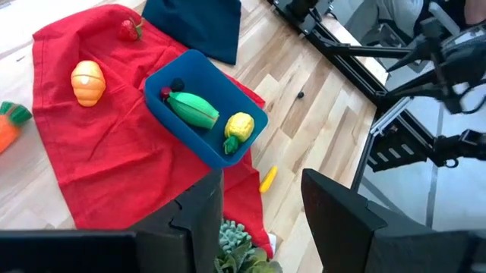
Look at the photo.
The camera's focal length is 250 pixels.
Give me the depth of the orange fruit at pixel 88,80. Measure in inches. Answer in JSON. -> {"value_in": 14}
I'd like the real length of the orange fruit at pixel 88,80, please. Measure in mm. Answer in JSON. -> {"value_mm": 68}
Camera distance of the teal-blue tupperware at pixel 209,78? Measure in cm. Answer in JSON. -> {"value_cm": 45}
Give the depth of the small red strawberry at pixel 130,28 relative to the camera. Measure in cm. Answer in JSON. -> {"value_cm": 43}
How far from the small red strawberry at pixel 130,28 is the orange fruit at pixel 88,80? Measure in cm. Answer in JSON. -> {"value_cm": 13}
